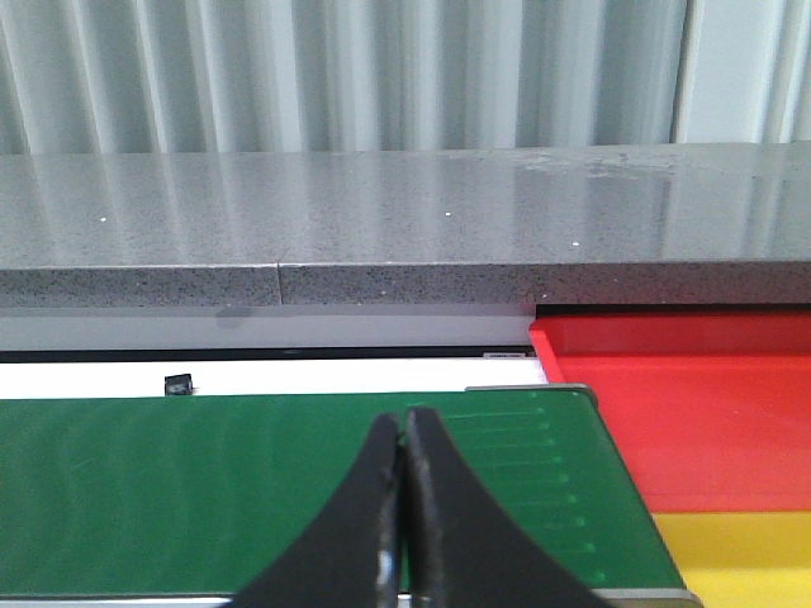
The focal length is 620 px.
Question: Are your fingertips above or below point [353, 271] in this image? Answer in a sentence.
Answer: In the image, the fingertips are below point [353, 271].

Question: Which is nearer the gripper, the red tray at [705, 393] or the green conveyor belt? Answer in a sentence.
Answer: Weighing the green conveyor belt against the red tray at [705, 393], the one closer to the hand is the green conveyor belt.

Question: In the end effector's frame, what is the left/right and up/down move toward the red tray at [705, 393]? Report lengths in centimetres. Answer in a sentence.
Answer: In the gripper's frame, pointing the fingers straight at the red tray at [705, 393] calls for a shift of 23.1 cm to the right and 17.7 cm down.

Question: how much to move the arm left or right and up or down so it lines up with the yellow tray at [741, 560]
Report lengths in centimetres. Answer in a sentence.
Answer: Aiming the tool tip at the yellow tray at [741, 560] without moving forward requires 17.3 cm to the right and 17.6 cm down.

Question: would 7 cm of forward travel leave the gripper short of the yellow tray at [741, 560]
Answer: Yep

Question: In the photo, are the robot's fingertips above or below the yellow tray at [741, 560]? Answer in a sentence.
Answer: The robot's fingertips appear above the yellow tray at [741, 560] in the photo.

